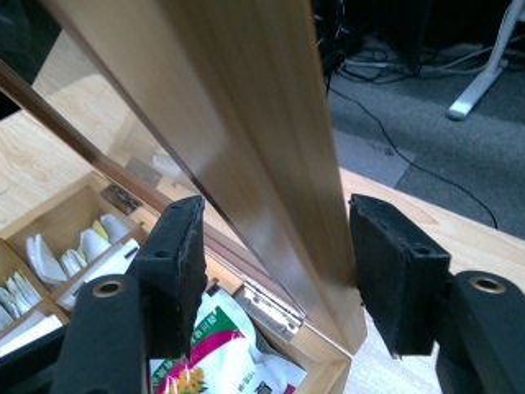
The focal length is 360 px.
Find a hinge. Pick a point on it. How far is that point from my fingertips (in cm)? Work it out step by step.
Where the fingertips would meet: pixel (275, 217), depth ~ 11.2 cm
Hinge: pixel (263, 307), depth ~ 18.6 cm
Forward = object depth - fingertip depth = 18.6 - 11.2 = 7.4 cm
Right of the fingertips ~ 0.0 cm
Down from the fingertips ~ 5.1 cm
Straight-line distance = sqrt(forward**2 + right**2 + down**2) = sqrt(7.4**2 + 0.0**2 + 5.1**2) = 9.0 cm
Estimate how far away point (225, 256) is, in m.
0.20
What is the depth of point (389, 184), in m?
1.23
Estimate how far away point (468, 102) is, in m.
1.45
